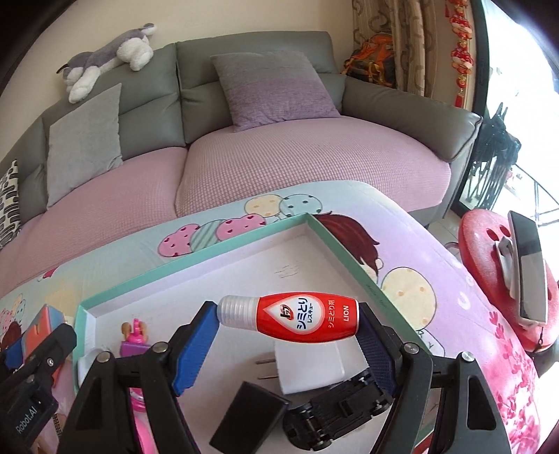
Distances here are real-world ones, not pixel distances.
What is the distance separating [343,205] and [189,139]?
2.439 feet

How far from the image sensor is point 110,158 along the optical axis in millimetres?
524

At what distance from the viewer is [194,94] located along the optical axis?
64.7cm

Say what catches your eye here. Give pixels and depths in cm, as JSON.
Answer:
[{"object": "bottle", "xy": [297, 316], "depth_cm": 10.3}]

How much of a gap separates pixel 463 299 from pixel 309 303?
0.189 m

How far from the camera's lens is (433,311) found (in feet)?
0.526

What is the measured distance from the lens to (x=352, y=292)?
19.2 cm

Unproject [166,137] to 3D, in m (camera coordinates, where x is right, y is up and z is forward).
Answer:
(-0.462, 0.430, 0.676)

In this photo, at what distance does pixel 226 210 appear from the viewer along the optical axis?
0.987 feet

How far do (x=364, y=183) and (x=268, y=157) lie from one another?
20.3cm

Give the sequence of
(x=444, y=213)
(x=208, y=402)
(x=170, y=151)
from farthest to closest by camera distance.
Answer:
(x=444, y=213) → (x=170, y=151) → (x=208, y=402)

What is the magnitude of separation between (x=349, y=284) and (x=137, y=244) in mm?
287

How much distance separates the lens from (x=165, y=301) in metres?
0.193

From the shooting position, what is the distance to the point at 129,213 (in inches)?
13.73

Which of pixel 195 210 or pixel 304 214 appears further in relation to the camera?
pixel 195 210

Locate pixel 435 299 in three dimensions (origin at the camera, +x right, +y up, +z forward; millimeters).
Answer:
(150, -52, 169)

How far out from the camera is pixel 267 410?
94mm
